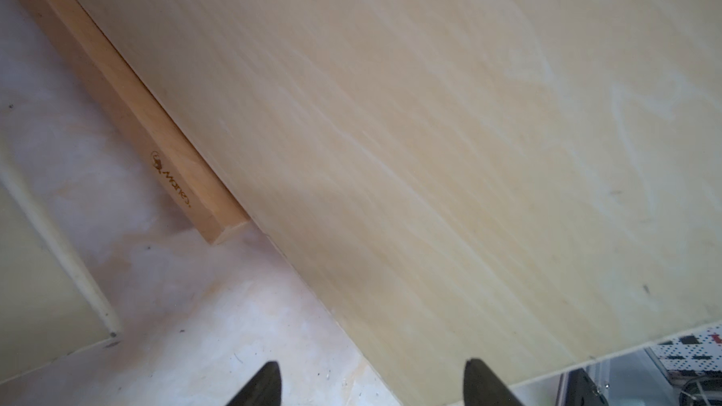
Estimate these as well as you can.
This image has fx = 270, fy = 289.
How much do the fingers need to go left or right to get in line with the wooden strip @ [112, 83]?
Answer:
left by 16 centimeters
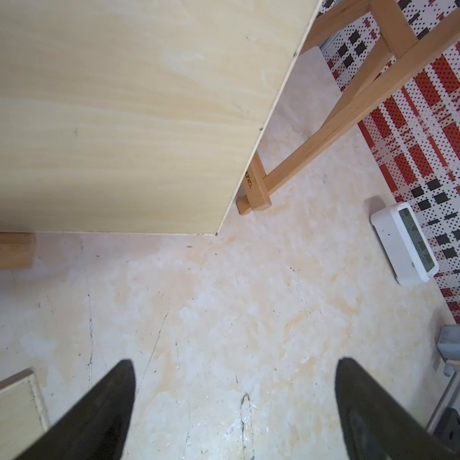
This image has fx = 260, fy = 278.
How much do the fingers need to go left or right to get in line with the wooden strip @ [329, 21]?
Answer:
right by 10 centimeters
